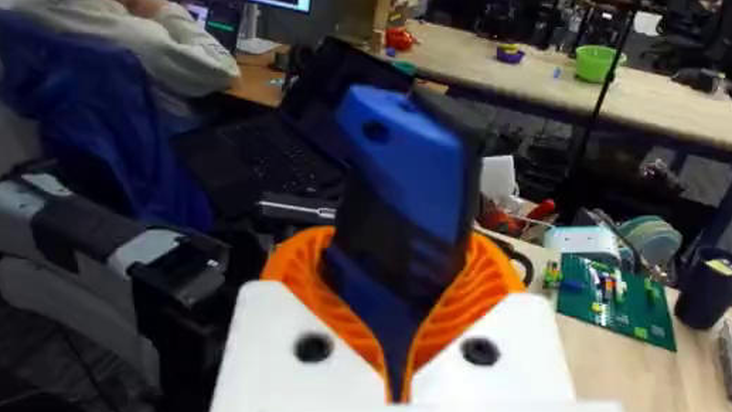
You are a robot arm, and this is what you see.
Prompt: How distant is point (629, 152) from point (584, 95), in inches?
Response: 18.9 in.

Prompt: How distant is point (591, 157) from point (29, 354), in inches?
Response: 94.4 in.

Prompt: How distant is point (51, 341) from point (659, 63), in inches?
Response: 238.1 in.

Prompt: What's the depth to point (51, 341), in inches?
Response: 64.8 in.

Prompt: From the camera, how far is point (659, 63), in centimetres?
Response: 555.5 cm.

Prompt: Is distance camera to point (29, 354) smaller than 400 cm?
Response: Yep.

